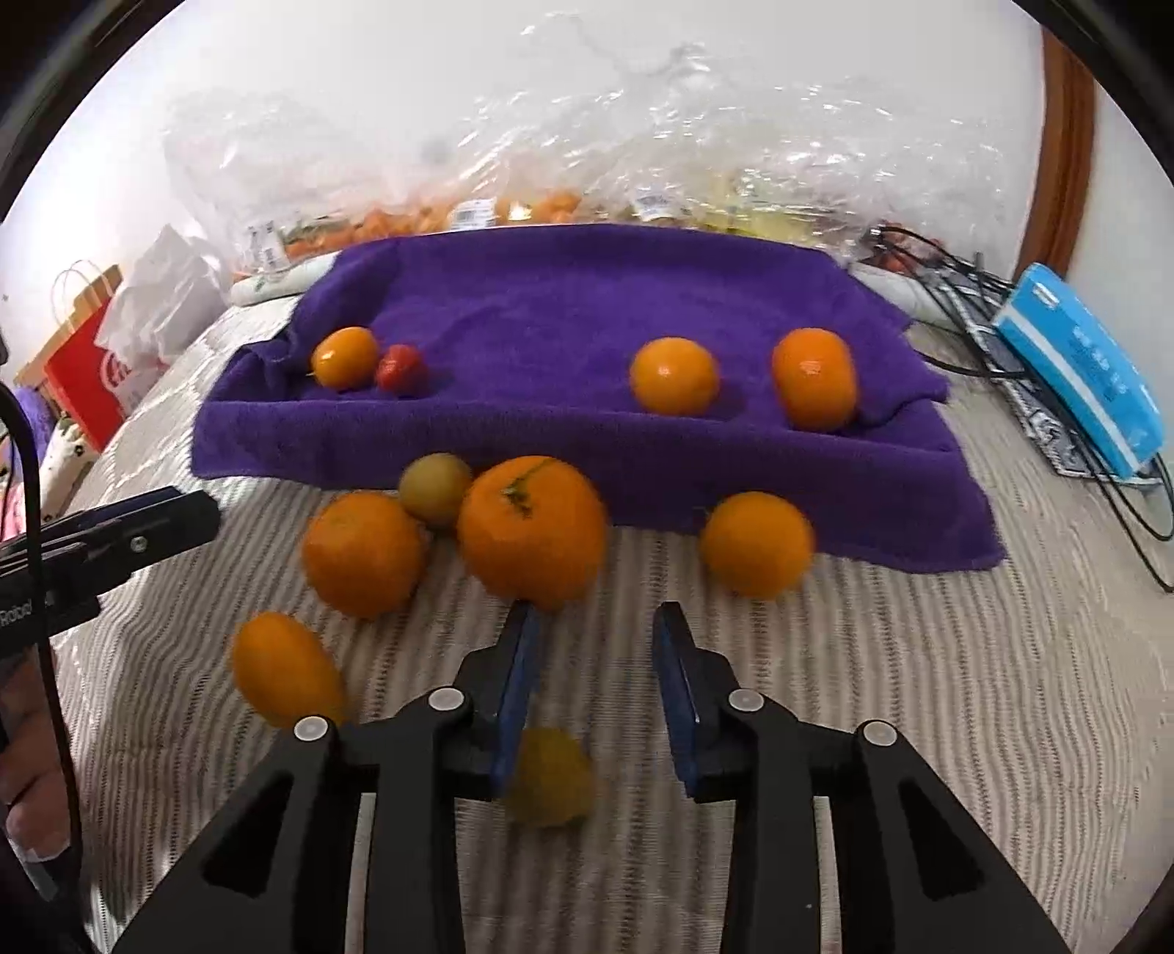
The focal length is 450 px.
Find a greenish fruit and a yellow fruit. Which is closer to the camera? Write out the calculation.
Greenish fruit: at (435, 489), depth ≈ 13.9 cm
Yellow fruit: at (551, 786), depth ≈ 8.7 cm
Compare the depths: 8.7 < 13.9
Answer: yellow fruit
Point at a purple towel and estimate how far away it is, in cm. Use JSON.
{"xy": [573, 294], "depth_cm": 26.0}
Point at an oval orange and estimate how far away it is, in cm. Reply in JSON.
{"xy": [287, 679], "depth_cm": 9.7}
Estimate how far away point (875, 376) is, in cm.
16.7
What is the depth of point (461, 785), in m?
0.07
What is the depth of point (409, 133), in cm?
31.2
